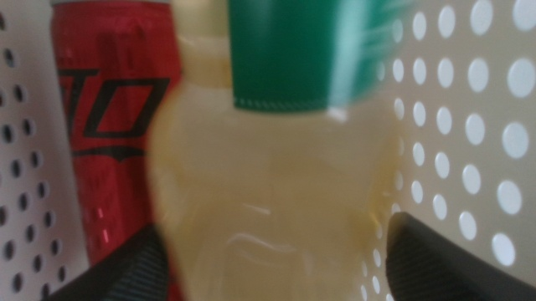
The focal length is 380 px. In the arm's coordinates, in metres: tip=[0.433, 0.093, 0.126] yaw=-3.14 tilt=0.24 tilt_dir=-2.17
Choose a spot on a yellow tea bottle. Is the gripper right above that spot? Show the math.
Yellow tea bottle: at (268, 167)
Going straight down, the gripper lands at: (261, 198)
Gap right in the image ≈ 0.004 m
Gap up in the image ≈ 0.013 m
Image right, in the arm's axes = (cos(yaw), sin(yaw)) = (cos(-3.14), sin(-3.14)) = (-1.000, -0.002)
Image up, in the arm's axes = (-sin(yaw), cos(yaw)) = (0.002, -1.000)
Move = gap right × image right + gap up × image up = 0.004 × (-1.000, -0.002) + 0.013 × (0.002, -1.000) = (-0.004, -0.013) m
Goal = tip + move = (0.433, 0.093) + (-0.004, -0.013) = (0.429, 0.080) m
Length of the move = √((-0.004)² + (-0.013)²) = 0.014 m
Lined up (within 0.02 m)? 0.014 < 0.02, so yes
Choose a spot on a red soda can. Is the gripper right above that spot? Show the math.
Red soda can: at (100, 109)
Going straight down, the gripper lands at: (261, 198)
Gap right in the image ≈ -0.060 m
Gap up in the image ≈ 0.044 m
Image right, in the arm's axes = (cos(yaw), sin(yaw)) = (cos(-3.14), sin(-3.14)) = (-1.000, -0.002)
Image up, in the arm's axes = (-sin(yaw), cos(yaw)) = (0.002, -1.000)
Move = gap right × image right + gap up × image up = -0.060 × (-1.000, -0.002) + 0.044 × (0.002, -1.000) = (0.060, -0.044) m
Goal = tip + move = (0.433, 0.093) + (0.060, -0.044) = (0.493, 0.049) m
Length of the move = √(0.060² + (-0.044)²) = 0.074 m
Lined up (within 0.02 m)? 0.074 ≥ 0.02, so no
